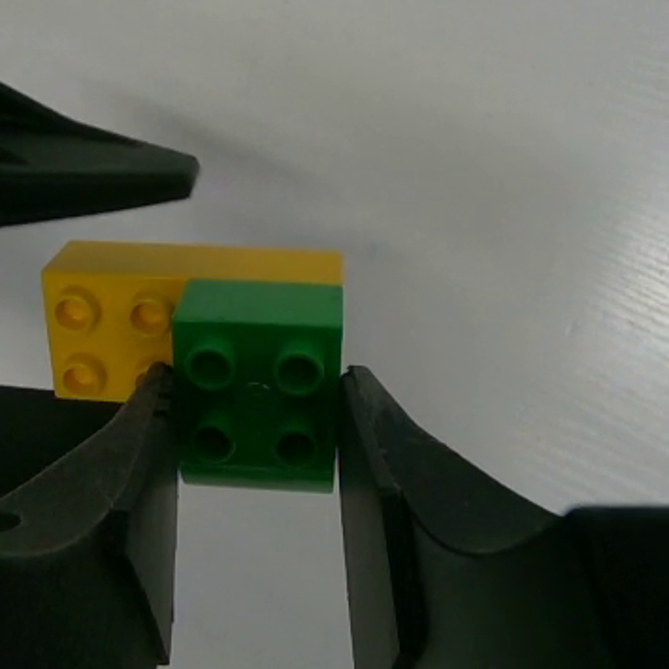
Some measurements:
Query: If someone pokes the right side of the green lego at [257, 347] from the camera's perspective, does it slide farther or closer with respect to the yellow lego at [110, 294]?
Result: Closer.
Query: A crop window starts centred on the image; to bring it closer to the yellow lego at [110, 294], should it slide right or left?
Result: Left.
